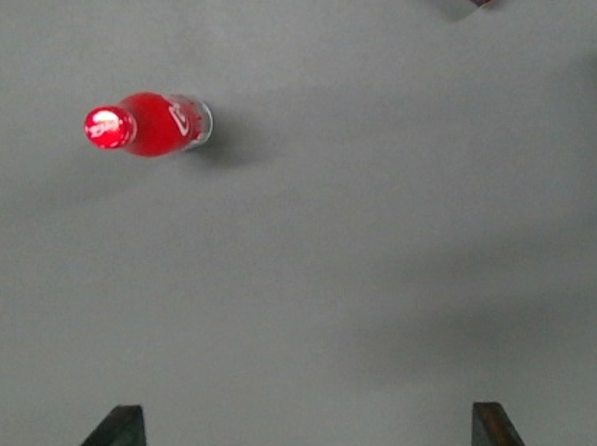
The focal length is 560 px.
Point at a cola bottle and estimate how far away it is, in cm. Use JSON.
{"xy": [146, 124], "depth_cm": 37.1}
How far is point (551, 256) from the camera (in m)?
0.57
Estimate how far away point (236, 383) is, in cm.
61.0
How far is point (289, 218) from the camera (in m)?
0.57
